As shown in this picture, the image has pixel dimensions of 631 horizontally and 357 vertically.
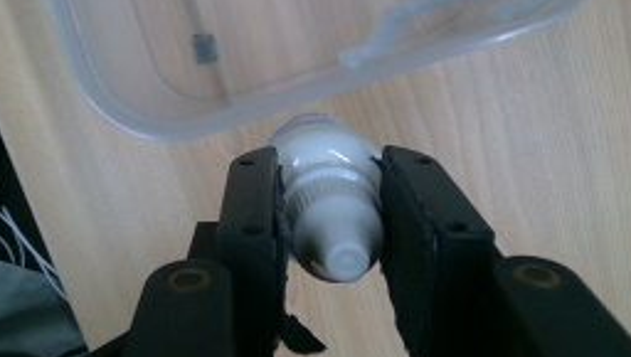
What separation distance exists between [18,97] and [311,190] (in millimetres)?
236

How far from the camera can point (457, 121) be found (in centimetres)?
29.3

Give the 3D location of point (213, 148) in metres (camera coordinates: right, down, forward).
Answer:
(-0.055, -0.016, 0.284)

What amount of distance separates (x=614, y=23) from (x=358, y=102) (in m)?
0.14

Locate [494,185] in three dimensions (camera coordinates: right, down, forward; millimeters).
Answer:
(98, 4, 303)

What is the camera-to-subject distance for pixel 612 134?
0.30 metres

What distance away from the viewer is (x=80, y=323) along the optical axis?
11.67 inches

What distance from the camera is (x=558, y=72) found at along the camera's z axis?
293mm

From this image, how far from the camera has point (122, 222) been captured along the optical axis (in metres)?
0.29

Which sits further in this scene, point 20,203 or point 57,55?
point 20,203

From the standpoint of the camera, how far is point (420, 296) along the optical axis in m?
0.08

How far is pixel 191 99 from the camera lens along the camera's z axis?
10.92 inches

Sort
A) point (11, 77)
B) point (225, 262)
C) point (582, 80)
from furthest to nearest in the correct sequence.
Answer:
1. point (582, 80)
2. point (11, 77)
3. point (225, 262)

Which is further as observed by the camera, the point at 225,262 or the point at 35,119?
the point at 35,119

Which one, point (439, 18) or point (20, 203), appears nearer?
point (439, 18)

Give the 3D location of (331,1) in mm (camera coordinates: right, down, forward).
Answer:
(8, -92, 273)

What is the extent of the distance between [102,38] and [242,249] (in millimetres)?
231

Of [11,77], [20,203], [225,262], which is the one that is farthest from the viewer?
[20,203]

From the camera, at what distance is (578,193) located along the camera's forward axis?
308 mm

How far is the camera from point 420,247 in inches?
3.10

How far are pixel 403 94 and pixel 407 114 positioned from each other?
11 millimetres

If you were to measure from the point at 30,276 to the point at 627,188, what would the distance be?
0.39 metres

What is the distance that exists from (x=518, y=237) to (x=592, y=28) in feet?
0.39
